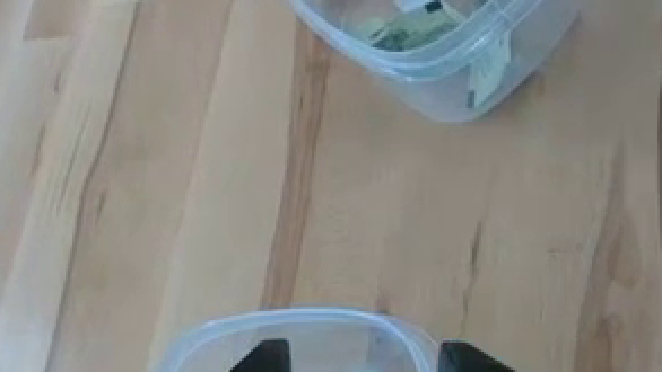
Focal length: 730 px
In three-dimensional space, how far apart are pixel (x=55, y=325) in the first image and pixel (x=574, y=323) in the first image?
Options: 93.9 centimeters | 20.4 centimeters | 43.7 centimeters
20.4 centimeters
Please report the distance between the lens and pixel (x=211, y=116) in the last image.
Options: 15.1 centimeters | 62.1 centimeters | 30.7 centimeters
30.7 centimeters
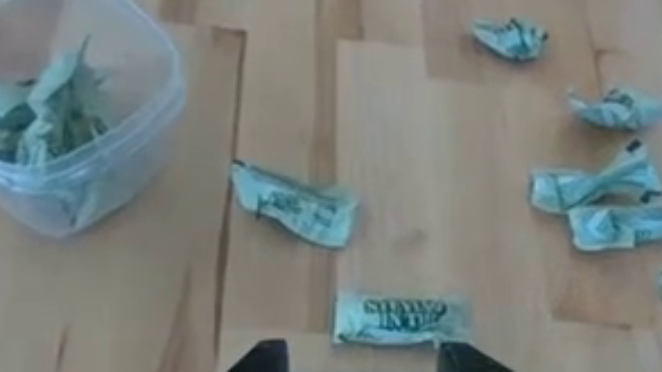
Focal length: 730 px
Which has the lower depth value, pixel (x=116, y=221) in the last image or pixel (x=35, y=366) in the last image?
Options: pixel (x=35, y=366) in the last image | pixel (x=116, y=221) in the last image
pixel (x=35, y=366) in the last image
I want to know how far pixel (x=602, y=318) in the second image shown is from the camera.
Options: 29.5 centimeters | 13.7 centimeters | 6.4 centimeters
29.5 centimeters
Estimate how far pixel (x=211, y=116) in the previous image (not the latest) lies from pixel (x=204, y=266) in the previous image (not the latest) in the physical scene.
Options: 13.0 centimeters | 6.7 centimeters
6.7 centimeters
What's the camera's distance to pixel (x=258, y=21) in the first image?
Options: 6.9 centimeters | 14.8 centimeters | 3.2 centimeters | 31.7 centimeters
31.7 centimeters
